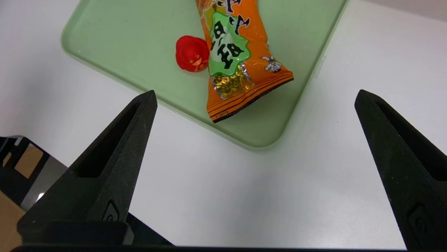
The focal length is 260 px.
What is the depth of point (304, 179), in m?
0.288
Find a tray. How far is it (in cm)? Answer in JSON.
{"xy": [127, 24], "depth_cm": 39.4}
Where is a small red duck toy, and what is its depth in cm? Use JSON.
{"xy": [192, 54], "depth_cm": 31.5}
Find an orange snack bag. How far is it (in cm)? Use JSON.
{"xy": [231, 39], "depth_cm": 28.2}
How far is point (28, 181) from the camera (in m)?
0.515
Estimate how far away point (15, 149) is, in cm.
53.8
